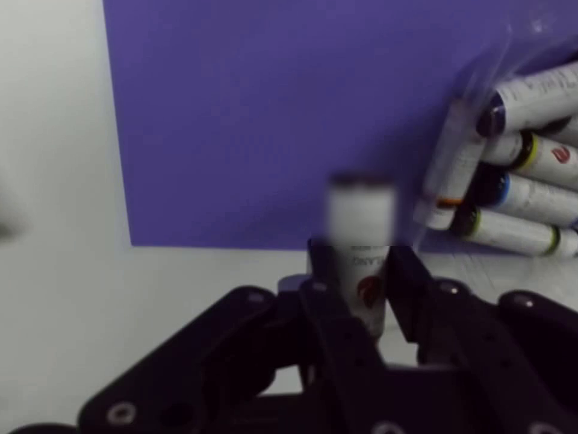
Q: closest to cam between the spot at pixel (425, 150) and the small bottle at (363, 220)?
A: The nearer one is the small bottle at (363, 220).
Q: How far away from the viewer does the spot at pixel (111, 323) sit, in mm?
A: It's 314 millimetres away.
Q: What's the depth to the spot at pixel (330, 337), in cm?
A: Depth: 9.7 centimetres.
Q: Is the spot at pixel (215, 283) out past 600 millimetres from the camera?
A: No.
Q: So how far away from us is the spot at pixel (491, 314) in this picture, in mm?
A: Depth: 120 millimetres.
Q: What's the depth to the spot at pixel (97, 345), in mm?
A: I'd say 323 millimetres.
